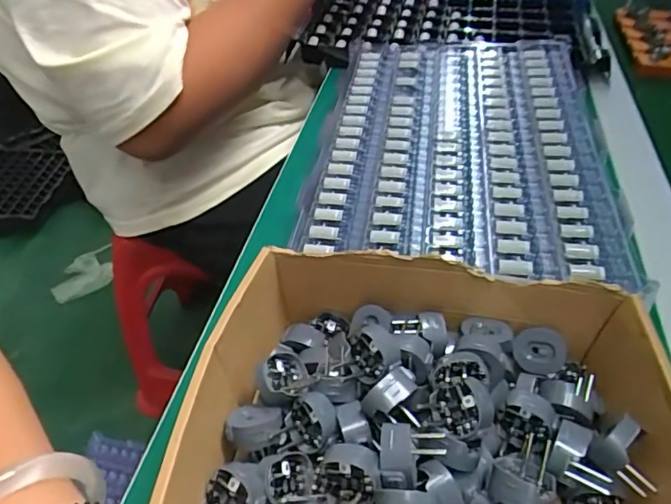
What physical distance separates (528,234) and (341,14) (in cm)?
47.6

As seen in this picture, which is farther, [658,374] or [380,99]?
[380,99]

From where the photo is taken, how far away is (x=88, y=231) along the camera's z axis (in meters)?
1.476

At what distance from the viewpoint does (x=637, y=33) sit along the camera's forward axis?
0.676 metres

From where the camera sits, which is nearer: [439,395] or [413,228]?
[439,395]

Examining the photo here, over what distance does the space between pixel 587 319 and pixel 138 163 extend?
0.537m

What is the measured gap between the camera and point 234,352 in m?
0.283

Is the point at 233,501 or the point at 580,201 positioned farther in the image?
the point at 580,201

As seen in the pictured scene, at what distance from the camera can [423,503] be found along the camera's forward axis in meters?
0.216

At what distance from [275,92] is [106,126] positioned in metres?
0.229

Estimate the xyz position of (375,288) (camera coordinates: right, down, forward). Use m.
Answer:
(0.024, 0.022, 0.329)

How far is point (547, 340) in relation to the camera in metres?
0.301

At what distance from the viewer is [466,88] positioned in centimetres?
53.0

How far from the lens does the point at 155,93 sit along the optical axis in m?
0.507

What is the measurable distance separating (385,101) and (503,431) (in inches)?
13.30

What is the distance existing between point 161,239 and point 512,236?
496 millimetres

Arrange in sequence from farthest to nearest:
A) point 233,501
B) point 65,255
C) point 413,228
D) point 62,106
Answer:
point 65,255, point 62,106, point 413,228, point 233,501

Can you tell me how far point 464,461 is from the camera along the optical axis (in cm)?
24.4

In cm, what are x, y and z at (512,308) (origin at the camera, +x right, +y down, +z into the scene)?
(10.2, 3.3, 31.4)

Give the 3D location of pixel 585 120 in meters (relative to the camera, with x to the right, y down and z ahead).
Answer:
(0.214, -0.113, 0.464)

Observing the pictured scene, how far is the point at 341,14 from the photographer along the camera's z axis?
2.356ft

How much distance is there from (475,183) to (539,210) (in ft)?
0.172

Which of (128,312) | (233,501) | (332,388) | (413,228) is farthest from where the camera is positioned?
(128,312)
